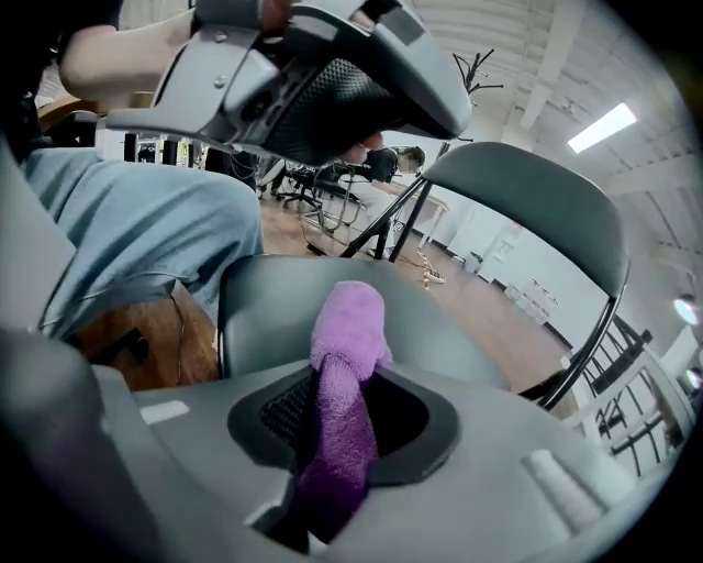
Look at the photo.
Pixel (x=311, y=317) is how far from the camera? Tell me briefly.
I'd estimate 19.1 centimeters.
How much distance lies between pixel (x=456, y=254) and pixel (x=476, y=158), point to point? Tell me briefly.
289.6 centimeters or so.
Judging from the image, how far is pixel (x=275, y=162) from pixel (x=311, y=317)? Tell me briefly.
I get 217.6 centimeters.
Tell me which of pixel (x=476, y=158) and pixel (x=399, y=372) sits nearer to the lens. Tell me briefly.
pixel (x=399, y=372)
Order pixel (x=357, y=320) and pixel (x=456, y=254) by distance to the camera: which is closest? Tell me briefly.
Pixel (x=357, y=320) is closer.
